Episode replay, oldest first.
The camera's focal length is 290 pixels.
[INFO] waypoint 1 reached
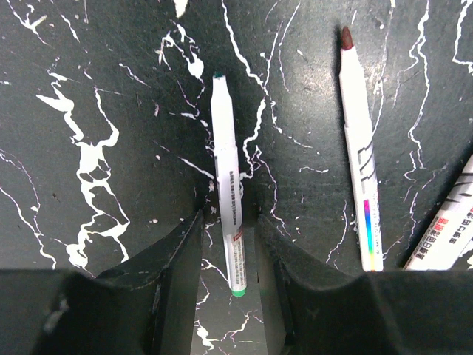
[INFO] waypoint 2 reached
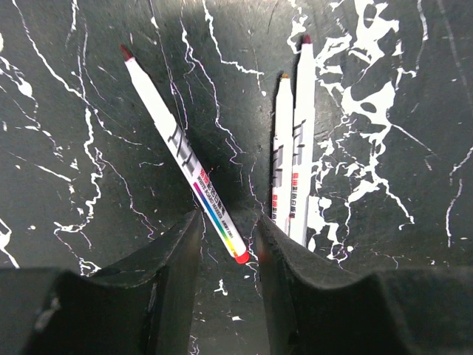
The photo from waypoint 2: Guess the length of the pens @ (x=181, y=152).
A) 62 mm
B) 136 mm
B
